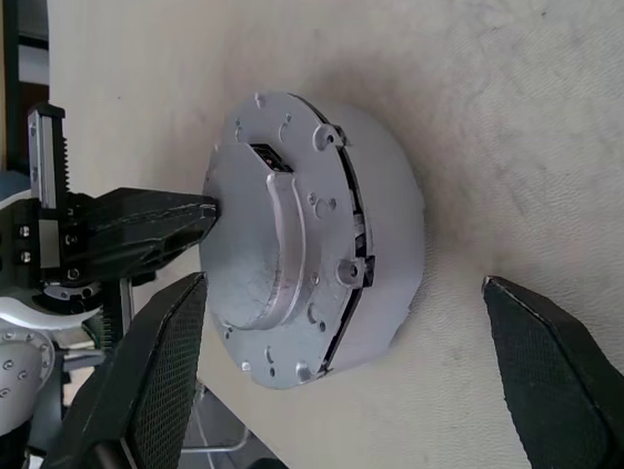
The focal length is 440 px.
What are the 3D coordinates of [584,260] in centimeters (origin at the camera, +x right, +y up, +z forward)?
(6.2, -0.6, 10.3)

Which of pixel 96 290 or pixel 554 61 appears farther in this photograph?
pixel 96 290

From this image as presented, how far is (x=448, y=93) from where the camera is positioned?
0.409 ft

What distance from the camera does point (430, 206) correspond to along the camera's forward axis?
13.1 cm

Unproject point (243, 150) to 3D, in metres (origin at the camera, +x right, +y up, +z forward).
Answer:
(-0.020, 0.025, 0.130)

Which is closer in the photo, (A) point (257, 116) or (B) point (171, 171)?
(A) point (257, 116)

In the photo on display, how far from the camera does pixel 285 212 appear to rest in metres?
0.116

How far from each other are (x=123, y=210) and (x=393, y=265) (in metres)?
0.093

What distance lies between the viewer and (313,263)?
115 millimetres

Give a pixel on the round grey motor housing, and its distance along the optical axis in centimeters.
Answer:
[391, 236], 11.1 centimeters

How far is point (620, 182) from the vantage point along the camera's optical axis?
9.7 centimetres

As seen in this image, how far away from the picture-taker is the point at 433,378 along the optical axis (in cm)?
13.5

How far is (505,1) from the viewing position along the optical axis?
0.111 metres

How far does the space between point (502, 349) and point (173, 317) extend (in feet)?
0.217

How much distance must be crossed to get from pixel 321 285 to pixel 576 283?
5.9 centimetres

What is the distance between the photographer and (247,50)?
0.659ft

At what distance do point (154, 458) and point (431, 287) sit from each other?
0.092 metres

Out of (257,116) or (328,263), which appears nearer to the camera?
(328,263)
